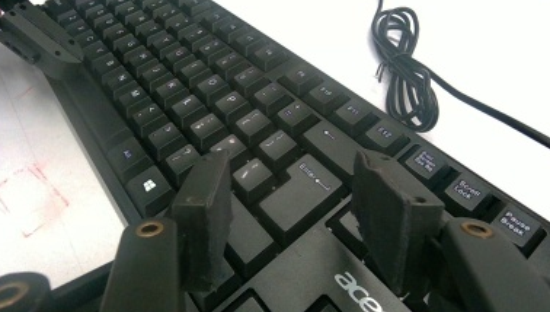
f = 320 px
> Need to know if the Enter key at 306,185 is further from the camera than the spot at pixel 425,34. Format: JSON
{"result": false}
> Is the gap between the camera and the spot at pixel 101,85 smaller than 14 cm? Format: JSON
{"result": false}
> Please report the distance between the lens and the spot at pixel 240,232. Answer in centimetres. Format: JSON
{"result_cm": 12.4}
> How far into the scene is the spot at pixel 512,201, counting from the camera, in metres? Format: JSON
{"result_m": 0.127}
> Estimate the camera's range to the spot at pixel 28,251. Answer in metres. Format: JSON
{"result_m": 0.142}
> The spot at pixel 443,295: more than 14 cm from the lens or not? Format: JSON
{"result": false}
